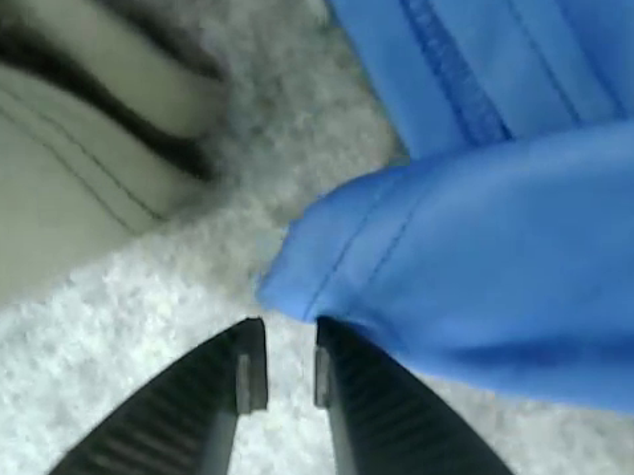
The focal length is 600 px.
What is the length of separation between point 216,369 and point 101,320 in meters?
0.037

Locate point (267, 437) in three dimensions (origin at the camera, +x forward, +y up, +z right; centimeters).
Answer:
(14.2, -4.8, -1.2)

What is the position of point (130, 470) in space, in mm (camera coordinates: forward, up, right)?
(87, -34, -27)

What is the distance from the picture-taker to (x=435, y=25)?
0.359ft

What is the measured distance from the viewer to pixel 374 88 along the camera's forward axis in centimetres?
11.4

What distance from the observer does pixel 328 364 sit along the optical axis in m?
0.119

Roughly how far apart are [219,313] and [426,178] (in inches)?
2.11

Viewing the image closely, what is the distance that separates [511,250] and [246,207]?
5.4 cm

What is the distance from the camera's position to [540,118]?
0.372ft

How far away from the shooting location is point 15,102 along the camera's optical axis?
9.9cm

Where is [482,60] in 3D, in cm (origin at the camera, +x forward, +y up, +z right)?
(11.1, 3.2, 3.0)

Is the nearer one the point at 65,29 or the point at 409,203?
the point at 65,29

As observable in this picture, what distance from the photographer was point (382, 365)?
0.114 metres

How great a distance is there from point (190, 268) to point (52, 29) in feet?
0.186

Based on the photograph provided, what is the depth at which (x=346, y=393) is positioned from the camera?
10.7cm

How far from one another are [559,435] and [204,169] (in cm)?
9.9

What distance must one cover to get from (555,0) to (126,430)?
4.07 inches

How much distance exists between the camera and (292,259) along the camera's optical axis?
0.124 meters

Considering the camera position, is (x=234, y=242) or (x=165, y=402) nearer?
(x=165, y=402)

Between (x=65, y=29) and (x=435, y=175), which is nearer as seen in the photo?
(x=65, y=29)

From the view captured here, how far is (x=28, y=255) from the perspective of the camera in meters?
0.119
